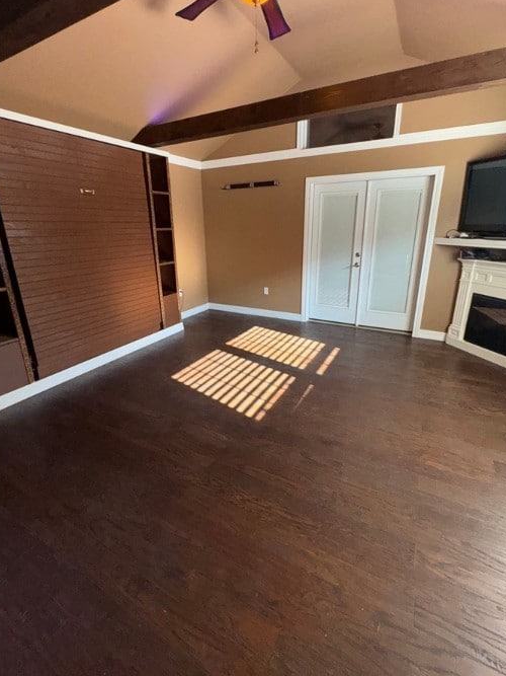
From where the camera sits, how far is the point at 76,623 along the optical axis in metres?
1.30

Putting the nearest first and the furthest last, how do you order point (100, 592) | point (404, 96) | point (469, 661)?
point (469, 661) → point (100, 592) → point (404, 96)

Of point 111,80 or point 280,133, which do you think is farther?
point 280,133

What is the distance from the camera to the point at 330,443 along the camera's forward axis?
7.44 ft

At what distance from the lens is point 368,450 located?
7.21ft

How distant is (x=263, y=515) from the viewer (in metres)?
1.74

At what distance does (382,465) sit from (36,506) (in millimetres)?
2134

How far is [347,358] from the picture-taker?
3.59 meters

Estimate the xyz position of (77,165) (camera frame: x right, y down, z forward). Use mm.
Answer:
(-1731, -1709, 2864)

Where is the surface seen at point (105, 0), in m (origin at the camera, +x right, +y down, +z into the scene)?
(-0.69, -1.58, 1.31)

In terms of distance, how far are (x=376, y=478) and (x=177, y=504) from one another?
4.03ft

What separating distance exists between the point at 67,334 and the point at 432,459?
339 centimetres

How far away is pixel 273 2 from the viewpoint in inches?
72.6

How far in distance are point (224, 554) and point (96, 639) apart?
565mm

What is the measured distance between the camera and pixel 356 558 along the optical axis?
1.53 m

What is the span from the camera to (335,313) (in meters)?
4.74

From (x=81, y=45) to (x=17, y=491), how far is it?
10.5ft

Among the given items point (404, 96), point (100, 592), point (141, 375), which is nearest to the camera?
point (100, 592)

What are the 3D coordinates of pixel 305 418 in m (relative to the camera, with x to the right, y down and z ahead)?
(0.43, 0.65, 2.55)

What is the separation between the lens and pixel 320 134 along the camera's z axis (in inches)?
158

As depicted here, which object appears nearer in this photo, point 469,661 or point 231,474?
point 469,661

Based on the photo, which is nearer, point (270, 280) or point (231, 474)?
point (231, 474)

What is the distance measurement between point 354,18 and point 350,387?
3395 millimetres
